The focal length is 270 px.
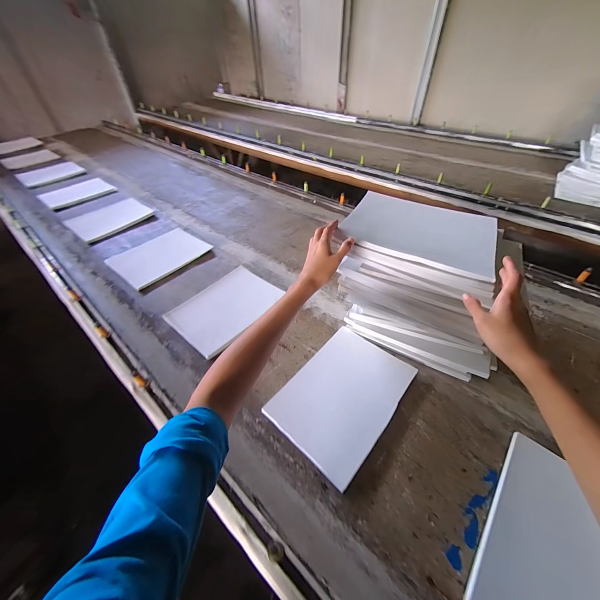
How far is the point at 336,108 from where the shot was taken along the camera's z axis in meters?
2.39

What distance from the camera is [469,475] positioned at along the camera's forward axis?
447mm

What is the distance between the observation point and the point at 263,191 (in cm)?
125.7

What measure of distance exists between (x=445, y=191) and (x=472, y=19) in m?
1.38

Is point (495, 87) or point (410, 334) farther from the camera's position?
point (495, 87)

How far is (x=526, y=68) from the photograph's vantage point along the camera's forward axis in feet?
5.27

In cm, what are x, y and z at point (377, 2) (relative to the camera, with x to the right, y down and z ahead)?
(54.7, -208.7, 187.8)

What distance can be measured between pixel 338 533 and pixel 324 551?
0.03m

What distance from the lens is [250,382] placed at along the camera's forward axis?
1.181 feet

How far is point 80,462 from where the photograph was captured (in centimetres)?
119.9

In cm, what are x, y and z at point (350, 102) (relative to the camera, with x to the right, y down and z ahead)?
(43.8, -171.2, 231.6)

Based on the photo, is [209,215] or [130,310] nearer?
[130,310]

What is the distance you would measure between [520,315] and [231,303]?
622 mm

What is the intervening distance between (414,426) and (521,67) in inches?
89.82

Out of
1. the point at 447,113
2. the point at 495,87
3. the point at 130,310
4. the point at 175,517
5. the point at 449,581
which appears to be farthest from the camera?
the point at 447,113

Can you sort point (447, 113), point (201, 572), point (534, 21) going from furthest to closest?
point (447, 113), point (534, 21), point (201, 572)

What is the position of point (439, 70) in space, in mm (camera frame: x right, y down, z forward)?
(958, -1577, 1837)

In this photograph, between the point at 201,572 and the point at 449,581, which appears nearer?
the point at 449,581

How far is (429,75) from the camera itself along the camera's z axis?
1880 millimetres

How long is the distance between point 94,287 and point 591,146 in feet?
5.72

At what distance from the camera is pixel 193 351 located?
64.0 centimetres

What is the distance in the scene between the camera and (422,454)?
47.2 cm

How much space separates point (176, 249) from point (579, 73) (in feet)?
7.65
